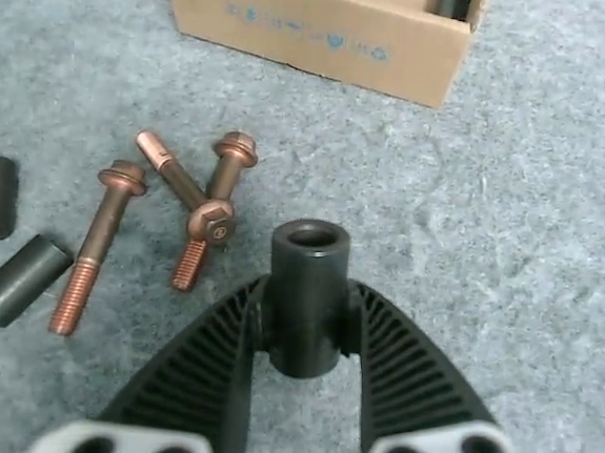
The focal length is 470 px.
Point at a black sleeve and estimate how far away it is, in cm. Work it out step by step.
Pixel: (309, 258)
Endpoints: (308, 219), (308, 377)
Span in pixels = 377 - 219 = 158 px
Physical span ~ 4.1 cm
Depth = focal length * physical span / span in pixels = 470 * 4.1 / 158 = 12.2 cm
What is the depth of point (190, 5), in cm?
24.7
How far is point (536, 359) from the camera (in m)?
0.19
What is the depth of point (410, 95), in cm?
24.9
